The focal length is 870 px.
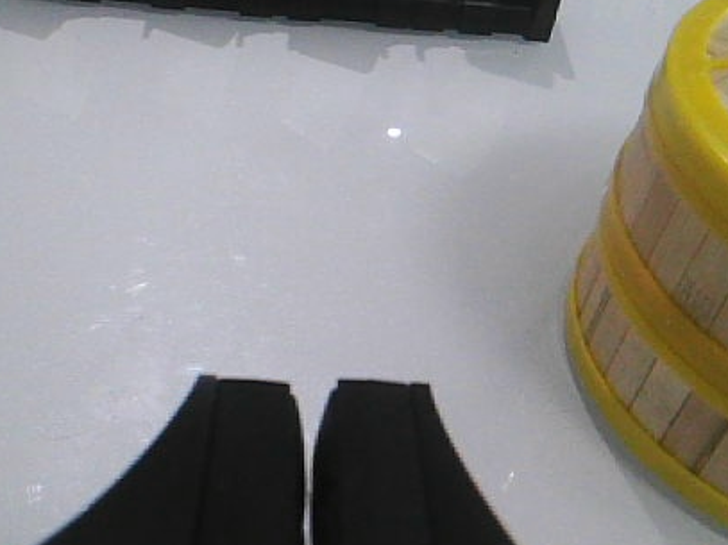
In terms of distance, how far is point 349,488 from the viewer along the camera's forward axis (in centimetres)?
9.3

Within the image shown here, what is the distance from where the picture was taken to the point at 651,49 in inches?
24.42

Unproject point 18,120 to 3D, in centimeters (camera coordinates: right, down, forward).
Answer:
(-19.7, -8.7, 49.0)

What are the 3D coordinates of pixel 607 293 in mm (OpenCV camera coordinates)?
(102, 9, 379)

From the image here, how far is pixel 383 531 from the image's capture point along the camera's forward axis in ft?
0.283

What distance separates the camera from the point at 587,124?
55.1cm

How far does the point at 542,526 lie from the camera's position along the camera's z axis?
1.159 feet

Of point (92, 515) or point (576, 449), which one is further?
point (576, 449)

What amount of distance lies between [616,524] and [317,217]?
8.16 inches

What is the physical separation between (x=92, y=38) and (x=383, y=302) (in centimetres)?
28.1

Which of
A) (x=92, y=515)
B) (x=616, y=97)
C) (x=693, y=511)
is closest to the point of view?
(x=92, y=515)

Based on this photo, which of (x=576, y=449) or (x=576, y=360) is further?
(x=576, y=360)

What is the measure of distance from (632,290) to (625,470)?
0.077 meters

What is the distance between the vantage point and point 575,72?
23.22 inches

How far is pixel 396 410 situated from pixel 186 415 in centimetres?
2.6

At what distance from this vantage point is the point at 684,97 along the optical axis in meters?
0.325

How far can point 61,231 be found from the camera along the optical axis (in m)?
0.434

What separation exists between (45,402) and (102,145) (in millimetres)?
174

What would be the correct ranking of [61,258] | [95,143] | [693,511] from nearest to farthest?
1. [693,511]
2. [61,258]
3. [95,143]

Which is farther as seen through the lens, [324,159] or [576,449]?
[324,159]

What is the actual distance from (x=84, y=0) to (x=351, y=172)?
24.2cm

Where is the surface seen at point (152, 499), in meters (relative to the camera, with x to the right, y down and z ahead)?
(-0.021, 0.022, 0.086)

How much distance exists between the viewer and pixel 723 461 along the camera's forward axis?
34.5cm
